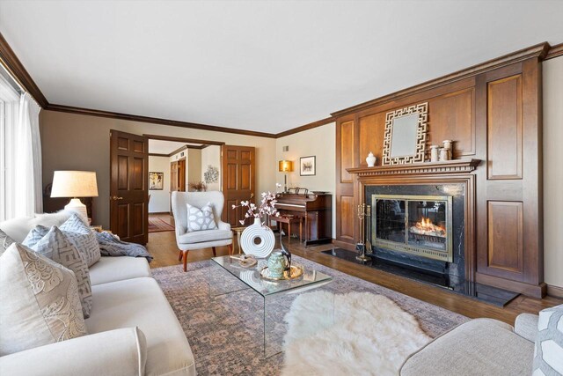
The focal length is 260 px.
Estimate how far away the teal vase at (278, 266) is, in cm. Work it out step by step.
Edges: (277, 250), (277, 279)
Real span ≈ 23.3 cm
Span in the image = 279 - 250 = 29 px
Depth = focal length · real span / span in the image = 260 · 23.3 / 29 = 208.9 cm
